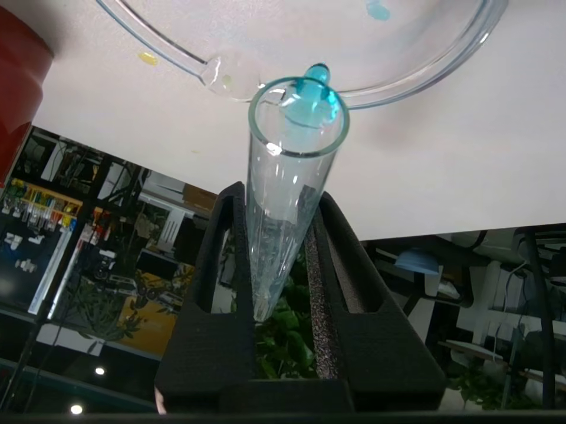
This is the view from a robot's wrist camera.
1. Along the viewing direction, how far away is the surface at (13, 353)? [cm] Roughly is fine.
334 cm.
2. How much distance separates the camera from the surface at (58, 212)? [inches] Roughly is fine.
79 in.
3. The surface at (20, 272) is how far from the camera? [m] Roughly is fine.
3.40 m.
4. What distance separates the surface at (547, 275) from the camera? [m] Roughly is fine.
0.31 m.
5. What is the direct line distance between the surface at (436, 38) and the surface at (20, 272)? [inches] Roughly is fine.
166 in.
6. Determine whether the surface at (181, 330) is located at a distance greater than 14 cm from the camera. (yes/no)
No.
